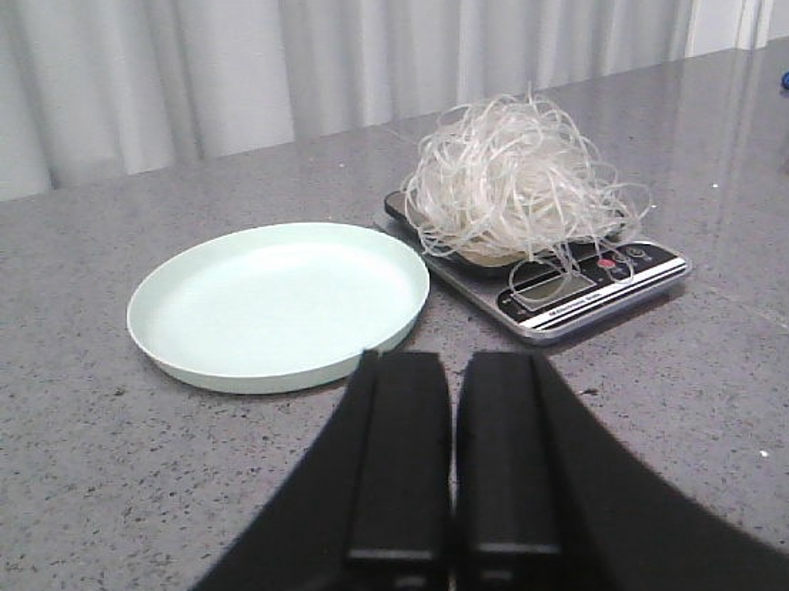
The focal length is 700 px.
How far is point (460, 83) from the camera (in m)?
0.89
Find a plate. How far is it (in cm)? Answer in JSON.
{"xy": [274, 309], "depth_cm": 45.7}
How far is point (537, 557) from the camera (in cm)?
7.6
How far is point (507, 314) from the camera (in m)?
0.42
